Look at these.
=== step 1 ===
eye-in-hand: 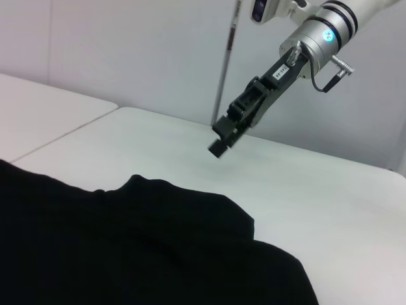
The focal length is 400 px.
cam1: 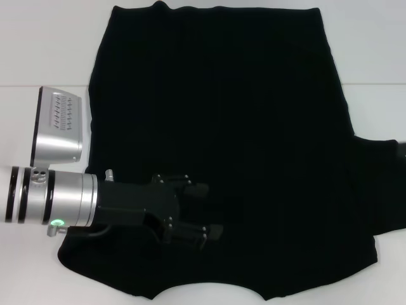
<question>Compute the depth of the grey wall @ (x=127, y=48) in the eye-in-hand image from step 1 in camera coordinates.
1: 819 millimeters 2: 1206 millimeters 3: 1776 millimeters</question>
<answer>1: 819 millimeters</answer>
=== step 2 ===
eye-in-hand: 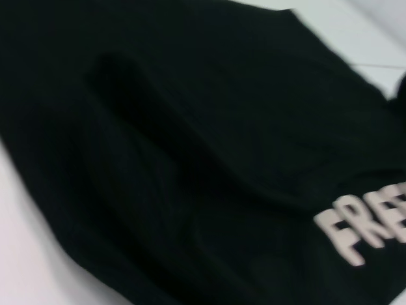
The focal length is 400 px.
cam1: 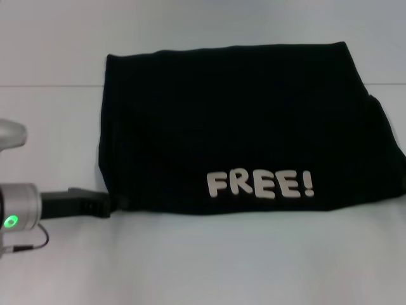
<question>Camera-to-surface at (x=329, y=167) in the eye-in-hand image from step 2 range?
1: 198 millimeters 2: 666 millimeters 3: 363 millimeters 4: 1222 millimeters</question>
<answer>3: 363 millimeters</answer>
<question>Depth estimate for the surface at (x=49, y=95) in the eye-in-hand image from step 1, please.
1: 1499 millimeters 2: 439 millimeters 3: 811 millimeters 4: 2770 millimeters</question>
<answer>3: 811 millimeters</answer>
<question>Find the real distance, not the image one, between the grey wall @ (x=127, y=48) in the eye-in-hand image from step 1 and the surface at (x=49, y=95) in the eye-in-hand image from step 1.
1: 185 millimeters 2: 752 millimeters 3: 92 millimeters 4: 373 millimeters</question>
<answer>1: 185 millimeters</answer>
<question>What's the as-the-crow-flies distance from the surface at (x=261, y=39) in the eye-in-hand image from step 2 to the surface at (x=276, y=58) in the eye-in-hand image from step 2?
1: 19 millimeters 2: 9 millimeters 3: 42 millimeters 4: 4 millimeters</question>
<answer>3: 42 millimeters</answer>
